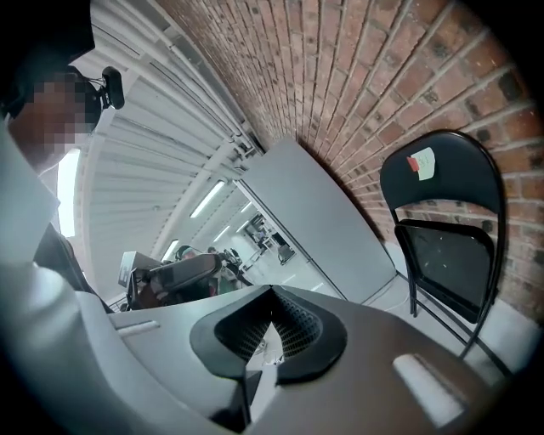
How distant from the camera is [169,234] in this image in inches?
114.31

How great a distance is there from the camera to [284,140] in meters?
0.863

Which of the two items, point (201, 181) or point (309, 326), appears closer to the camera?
point (309, 326)

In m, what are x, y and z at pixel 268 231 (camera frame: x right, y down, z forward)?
(-0.103, 0.337, 3.711)

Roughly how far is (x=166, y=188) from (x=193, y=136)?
1.122 metres

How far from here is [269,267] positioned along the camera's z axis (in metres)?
3.814

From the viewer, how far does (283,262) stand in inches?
146.40

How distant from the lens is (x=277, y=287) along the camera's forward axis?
0.100 meters

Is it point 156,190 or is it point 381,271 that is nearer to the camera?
point 381,271

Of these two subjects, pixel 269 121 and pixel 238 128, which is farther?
pixel 238 128

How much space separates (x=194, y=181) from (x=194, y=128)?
46.67 inches

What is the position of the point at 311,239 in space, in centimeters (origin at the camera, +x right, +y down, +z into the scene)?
(28.7, 13.9, 90.2)

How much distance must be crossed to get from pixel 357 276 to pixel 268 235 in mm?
2979

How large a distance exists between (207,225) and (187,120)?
323.3 cm

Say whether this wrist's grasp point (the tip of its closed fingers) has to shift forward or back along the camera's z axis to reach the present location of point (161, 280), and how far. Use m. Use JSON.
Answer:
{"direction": "forward", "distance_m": 0.025}

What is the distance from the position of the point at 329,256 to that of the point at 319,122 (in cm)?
86.3

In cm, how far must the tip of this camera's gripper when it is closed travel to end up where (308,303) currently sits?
4.4

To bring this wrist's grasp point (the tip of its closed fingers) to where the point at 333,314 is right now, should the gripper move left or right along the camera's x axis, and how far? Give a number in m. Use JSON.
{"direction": "right", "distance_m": 0.042}

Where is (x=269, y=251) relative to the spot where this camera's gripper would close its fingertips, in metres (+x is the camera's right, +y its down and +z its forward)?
(-0.074, 0.882, 3.689)

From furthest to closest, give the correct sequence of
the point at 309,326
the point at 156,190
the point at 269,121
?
the point at 156,190 > the point at 269,121 > the point at 309,326

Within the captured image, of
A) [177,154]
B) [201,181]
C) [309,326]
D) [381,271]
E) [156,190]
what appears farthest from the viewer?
[201,181]

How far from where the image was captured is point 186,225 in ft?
11.076

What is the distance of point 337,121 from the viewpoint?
44.1cm

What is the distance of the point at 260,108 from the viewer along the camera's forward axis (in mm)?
965

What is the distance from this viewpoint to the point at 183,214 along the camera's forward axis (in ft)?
9.302

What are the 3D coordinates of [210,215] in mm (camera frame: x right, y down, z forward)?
(-1999, -149, 3965)

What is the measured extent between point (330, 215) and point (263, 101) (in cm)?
101.0
